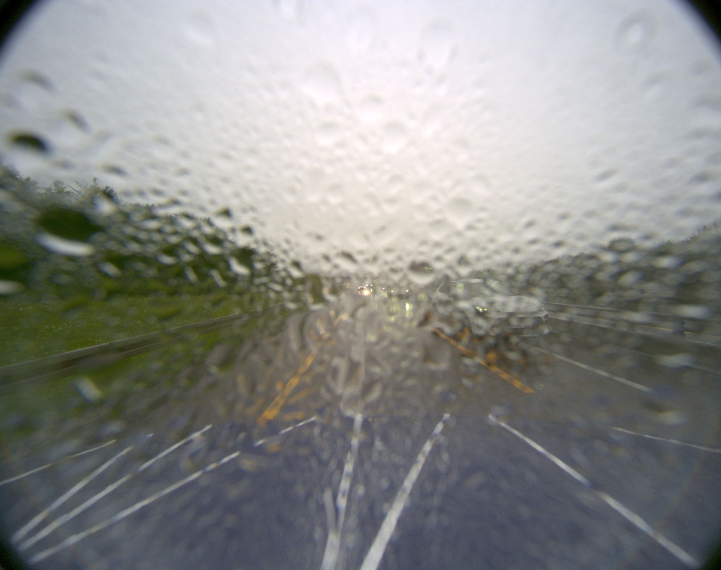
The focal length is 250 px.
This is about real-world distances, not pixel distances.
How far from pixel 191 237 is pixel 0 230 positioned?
1752cm

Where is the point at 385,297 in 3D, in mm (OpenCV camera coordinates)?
(2527, 1075, 26839)

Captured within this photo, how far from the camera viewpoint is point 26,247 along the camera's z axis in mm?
20478

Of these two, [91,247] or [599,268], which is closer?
[91,247]

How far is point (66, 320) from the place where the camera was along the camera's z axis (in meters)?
10.5

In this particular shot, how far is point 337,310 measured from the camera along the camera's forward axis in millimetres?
15971

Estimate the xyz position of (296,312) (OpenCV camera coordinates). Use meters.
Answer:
(-3.59, 1.39, 13.91)

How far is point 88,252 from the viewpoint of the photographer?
2511 cm

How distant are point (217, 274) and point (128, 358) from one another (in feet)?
124

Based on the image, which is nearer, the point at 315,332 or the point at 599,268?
the point at 315,332

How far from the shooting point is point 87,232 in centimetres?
2478

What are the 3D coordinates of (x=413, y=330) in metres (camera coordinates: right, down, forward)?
(1.79, 1.47, 8.72)

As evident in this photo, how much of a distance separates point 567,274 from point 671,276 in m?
15.6

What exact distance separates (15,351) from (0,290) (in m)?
21.7

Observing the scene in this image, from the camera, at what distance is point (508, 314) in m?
6.30

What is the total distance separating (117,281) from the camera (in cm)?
2578

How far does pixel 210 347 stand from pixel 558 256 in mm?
65229

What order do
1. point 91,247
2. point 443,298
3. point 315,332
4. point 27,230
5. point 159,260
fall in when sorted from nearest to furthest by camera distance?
point 443,298 < point 315,332 < point 27,230 < point 91,247 < point 159,260

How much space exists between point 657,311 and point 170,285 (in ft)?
137

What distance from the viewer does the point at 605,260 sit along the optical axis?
39213 mm

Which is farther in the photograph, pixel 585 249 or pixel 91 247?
pixel 585 249

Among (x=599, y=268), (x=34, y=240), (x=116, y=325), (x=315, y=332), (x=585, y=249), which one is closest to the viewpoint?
(x=315, y=332)

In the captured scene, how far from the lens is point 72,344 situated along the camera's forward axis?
296 inches
